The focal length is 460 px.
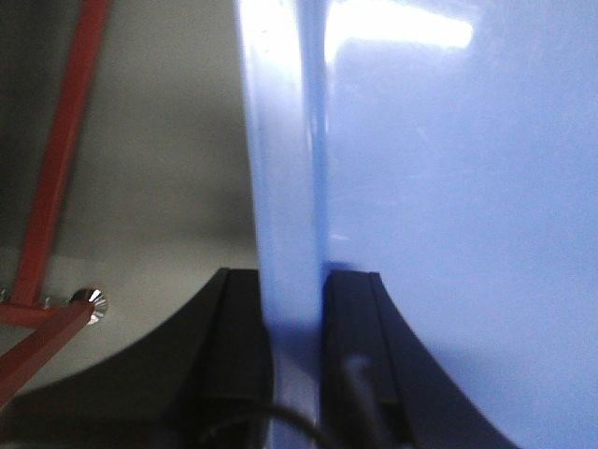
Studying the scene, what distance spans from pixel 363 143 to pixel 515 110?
46 mm

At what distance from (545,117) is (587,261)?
53 mm

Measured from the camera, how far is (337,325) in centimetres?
9.3

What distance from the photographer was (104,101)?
1.032 m

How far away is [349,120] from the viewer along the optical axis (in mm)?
137

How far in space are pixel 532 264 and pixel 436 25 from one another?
0.276 feet

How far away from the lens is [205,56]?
1.018m

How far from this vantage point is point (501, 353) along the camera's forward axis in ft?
0.533

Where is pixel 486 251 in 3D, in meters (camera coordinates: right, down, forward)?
(0.065, 0.015, 0.152)

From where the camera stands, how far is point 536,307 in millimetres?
159

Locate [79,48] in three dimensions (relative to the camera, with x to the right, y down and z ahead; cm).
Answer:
(-44.8, -33.6, 100.4)

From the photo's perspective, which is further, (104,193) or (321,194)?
(104,193)

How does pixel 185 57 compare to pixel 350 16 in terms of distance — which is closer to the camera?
pixel 350 16

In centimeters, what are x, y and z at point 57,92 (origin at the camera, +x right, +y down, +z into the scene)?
(-50.3, -24.5, 101.8)

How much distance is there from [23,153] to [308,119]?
43.66 inches

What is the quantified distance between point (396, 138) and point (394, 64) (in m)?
0.021

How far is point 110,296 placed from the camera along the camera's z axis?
1.062 metres

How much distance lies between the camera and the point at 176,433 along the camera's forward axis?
6.6 cm

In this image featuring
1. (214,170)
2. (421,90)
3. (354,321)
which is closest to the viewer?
(354,321)

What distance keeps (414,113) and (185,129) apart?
955mm

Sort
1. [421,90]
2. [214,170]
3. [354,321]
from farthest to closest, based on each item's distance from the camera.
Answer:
[214,170] > [421,90] > [354,321]

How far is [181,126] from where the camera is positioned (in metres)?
1.041
